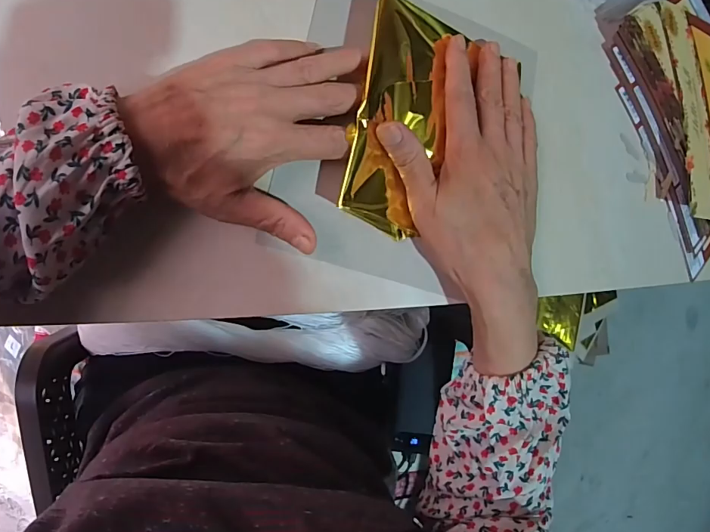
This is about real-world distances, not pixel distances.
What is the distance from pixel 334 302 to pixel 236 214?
8.4 cm

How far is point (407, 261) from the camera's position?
11.73 inches

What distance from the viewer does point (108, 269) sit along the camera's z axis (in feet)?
0.84

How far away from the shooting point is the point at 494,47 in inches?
11.44

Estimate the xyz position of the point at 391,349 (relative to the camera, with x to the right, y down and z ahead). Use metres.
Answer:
(0.039, 0.083, 0.467)

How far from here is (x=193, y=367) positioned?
17.57 inches

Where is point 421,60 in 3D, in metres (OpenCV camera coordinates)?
(0.049, -0.128, 0.274)

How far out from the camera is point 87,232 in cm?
20.9

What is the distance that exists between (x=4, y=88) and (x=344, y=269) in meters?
0.26

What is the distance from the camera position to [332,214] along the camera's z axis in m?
0.28

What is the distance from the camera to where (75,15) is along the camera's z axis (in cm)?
23.5

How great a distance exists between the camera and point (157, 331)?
44.4 cm

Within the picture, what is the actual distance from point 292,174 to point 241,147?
0.159 feet

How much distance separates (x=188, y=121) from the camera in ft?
0.73

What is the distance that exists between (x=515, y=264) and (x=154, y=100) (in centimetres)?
22.4

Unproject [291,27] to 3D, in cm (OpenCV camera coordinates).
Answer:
(-3.2, -15.2, 26.7)
